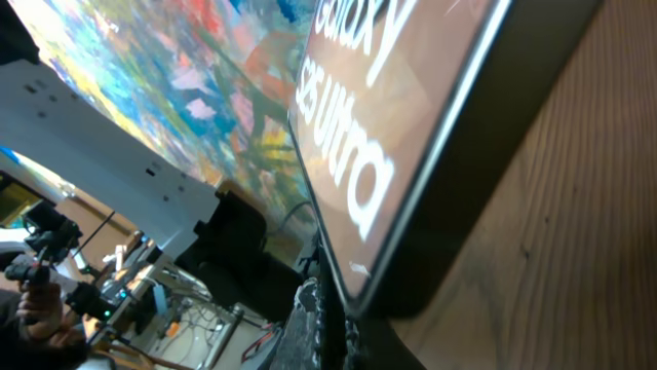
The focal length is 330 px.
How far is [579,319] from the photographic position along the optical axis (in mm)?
195

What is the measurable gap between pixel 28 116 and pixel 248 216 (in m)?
0.19

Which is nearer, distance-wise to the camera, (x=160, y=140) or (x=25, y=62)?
(x=25, y=62)

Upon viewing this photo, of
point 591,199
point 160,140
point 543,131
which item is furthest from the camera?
point 160,140

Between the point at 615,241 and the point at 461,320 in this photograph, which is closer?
the point at 615,241

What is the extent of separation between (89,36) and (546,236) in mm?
1476

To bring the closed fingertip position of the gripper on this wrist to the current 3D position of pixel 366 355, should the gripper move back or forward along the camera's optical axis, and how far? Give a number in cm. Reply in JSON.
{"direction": "back", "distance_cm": 4.0}

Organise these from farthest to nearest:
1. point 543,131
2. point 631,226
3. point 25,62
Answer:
point 543,131 → point 25,62 → point 631,226

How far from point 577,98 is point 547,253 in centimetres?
16.7

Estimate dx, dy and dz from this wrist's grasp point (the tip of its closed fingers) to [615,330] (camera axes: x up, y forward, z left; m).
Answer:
(-0.045, 0.085, -0.158)

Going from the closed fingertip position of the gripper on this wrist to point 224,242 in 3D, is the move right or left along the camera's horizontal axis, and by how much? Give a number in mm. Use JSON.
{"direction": "left", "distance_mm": 98}

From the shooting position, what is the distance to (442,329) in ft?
0.84

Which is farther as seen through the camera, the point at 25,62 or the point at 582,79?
the point at 582,79

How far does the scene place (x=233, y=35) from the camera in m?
0.89

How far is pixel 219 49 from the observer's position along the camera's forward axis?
94.9cm

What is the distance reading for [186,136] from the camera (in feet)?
4.68

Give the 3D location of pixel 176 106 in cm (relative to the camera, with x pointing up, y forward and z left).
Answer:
(29.7, 128.1, 57.6)

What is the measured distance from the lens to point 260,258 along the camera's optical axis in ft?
1.15

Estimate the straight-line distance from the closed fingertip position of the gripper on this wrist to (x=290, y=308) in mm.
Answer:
293

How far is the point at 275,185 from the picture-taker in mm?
1421

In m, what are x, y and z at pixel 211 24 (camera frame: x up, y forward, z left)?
(0.426, 0.887, 0.303)

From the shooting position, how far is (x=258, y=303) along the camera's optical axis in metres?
0.35

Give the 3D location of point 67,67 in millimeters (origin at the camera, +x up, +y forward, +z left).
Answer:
(502, 1427, 1117)

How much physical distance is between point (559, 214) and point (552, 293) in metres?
0.06

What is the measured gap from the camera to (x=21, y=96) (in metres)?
0.25

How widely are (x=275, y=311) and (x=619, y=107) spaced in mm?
367

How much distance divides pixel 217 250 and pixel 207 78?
0.89 meters
